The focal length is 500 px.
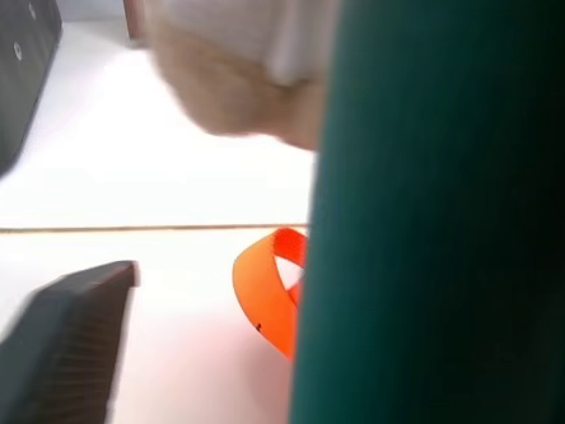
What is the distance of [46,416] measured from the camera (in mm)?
58

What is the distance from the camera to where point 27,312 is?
72 mm

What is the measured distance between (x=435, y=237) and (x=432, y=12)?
28mm

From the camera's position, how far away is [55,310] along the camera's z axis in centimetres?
7.0

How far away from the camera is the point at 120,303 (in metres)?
0.09

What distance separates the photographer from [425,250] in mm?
63

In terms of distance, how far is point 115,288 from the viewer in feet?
0.28

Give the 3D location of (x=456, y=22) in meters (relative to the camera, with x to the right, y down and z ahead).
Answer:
(0.021, -0.023, 0.064)

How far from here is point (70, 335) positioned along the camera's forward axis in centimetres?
6.6

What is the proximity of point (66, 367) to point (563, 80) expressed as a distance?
7.1 centimetres

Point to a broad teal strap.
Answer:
(471, 226)

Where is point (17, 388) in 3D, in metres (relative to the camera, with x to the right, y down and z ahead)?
(-0.032, 0.021, 0.058)

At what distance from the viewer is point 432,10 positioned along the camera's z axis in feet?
0.21
